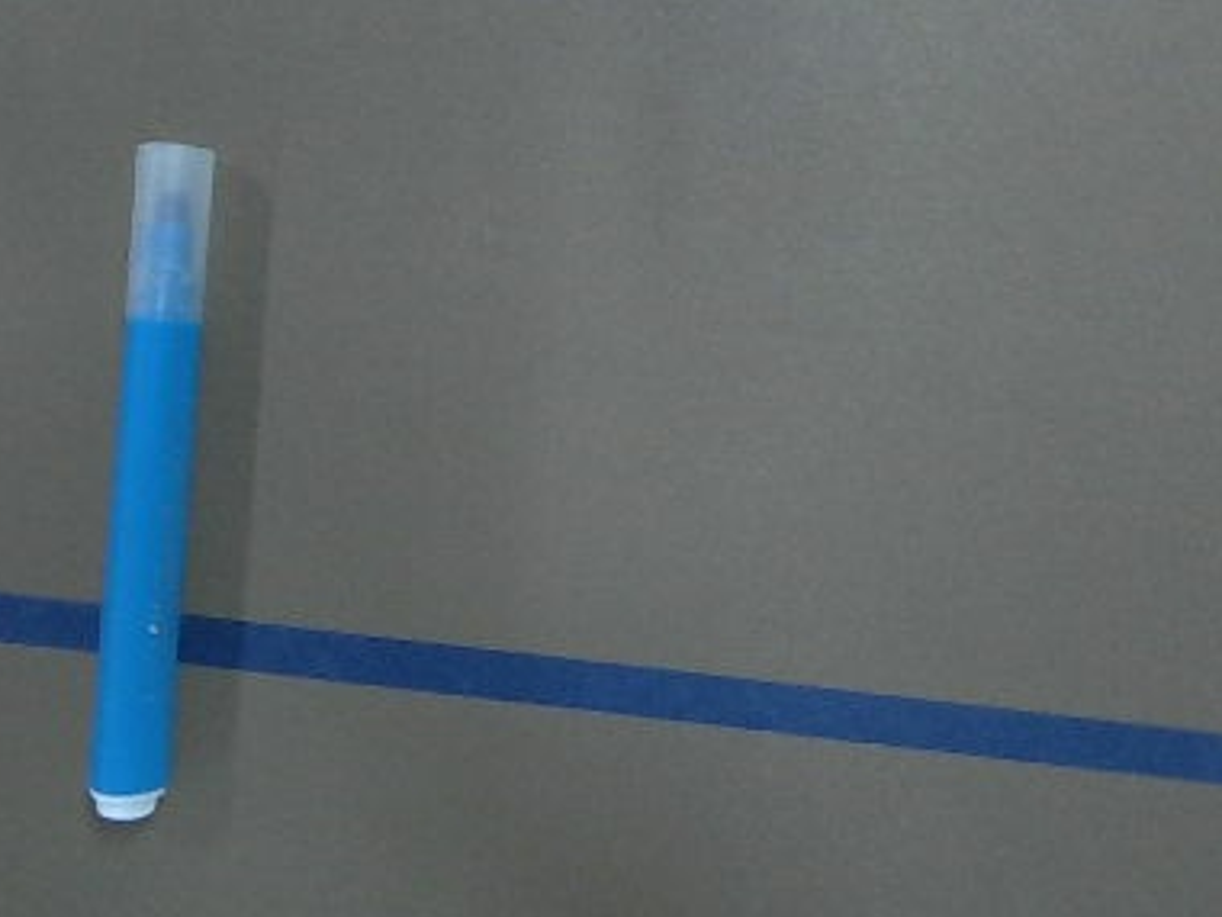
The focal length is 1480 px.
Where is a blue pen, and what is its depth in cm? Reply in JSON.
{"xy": [175, 175], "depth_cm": 29.9}
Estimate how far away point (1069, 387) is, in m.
0.300
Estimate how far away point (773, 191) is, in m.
0.304
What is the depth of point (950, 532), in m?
0.299
